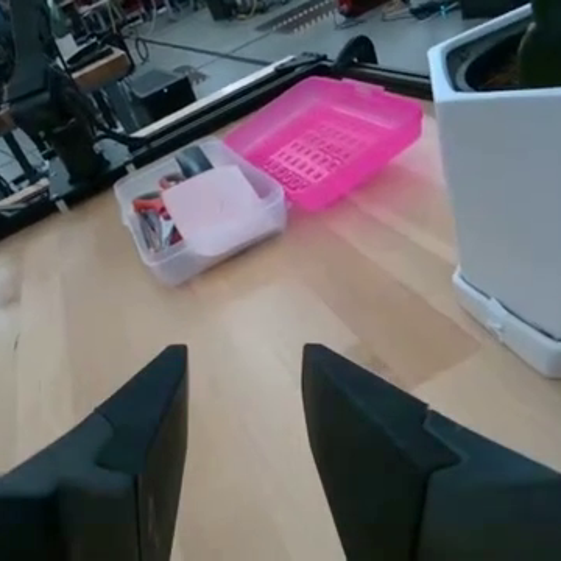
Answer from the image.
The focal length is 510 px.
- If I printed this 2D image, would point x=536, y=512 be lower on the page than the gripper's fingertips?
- Yes
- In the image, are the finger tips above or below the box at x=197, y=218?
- Below
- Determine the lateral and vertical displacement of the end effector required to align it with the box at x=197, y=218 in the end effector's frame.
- Left by 0.021m, down by 0.048m
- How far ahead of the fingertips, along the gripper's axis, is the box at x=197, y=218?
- 0.334m
